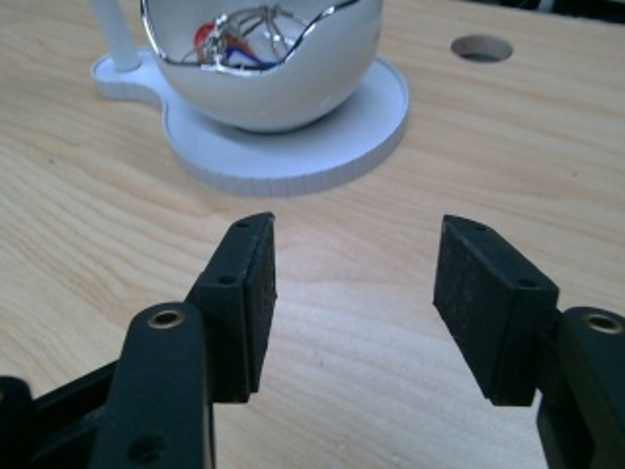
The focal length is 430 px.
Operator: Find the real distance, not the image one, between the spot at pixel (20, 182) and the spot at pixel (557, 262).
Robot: about 325 mm
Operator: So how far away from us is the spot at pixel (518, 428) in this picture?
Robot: about 161 mm
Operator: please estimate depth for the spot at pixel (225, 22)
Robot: about 275 mm
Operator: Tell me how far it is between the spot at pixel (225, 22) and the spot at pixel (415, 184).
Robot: about 161 mm
